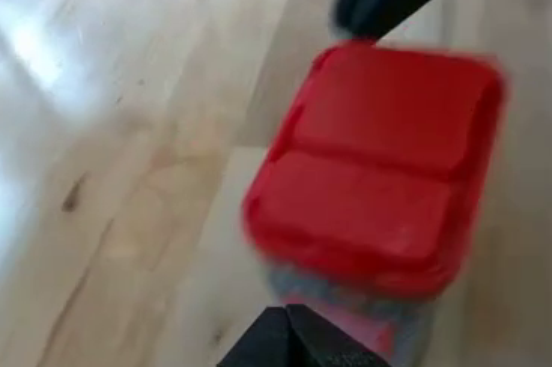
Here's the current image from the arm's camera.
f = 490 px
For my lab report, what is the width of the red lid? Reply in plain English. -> 4.5 centimeters, roughly.
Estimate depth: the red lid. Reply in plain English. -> Looks like 10.2 centimeters.
